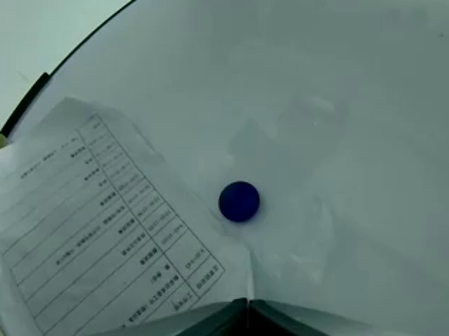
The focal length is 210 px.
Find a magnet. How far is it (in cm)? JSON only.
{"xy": [240, 201], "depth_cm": 16.0}
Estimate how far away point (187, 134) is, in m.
0.196
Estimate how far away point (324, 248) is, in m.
0.142
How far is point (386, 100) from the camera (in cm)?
17.4
